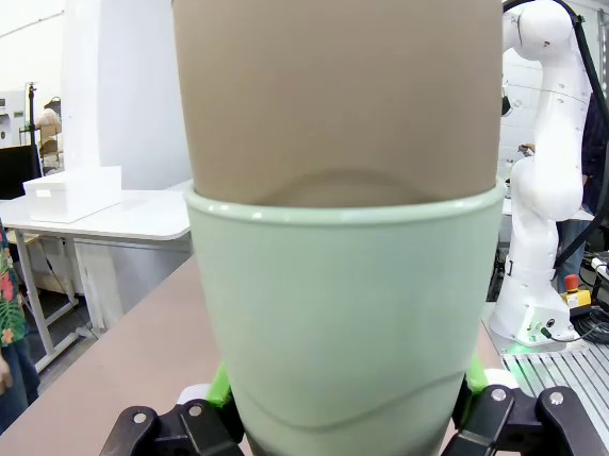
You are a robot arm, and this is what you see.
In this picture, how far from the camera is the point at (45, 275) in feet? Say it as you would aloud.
Eight feet.
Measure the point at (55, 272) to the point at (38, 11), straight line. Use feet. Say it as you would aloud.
Eight feet.
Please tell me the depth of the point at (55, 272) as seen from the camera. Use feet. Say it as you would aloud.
Eight feet.
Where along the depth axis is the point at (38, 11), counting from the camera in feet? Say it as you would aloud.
Nine feet.
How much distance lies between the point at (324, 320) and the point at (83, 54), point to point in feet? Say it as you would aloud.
Seven feet.
